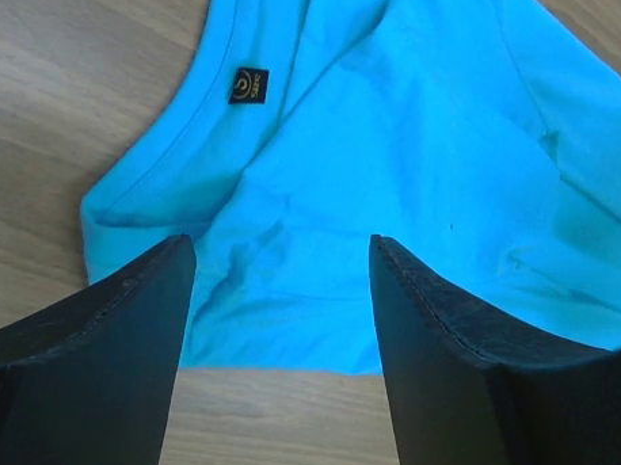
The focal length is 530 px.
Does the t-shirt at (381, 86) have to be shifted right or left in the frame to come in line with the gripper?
left
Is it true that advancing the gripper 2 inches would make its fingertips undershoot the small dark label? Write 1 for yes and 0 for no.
1
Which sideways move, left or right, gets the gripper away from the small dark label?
right
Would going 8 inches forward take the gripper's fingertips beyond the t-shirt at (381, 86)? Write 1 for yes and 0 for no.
1
